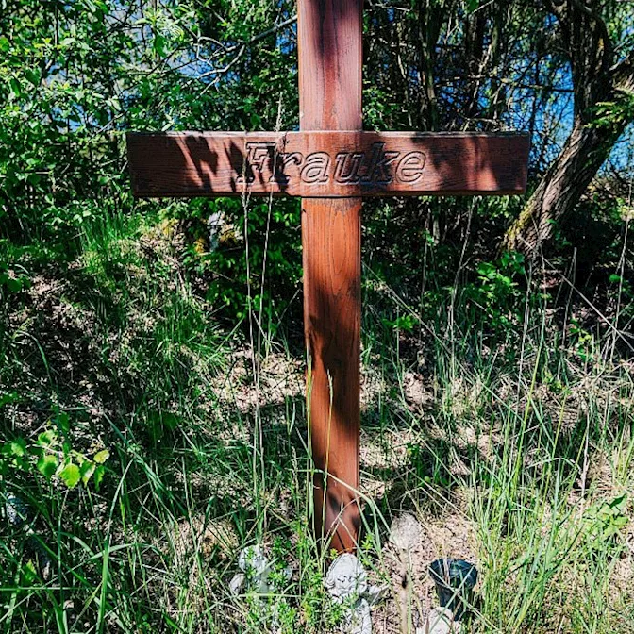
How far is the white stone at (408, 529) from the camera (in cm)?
202.7
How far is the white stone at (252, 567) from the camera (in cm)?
156.1
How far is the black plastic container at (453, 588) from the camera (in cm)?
164.7
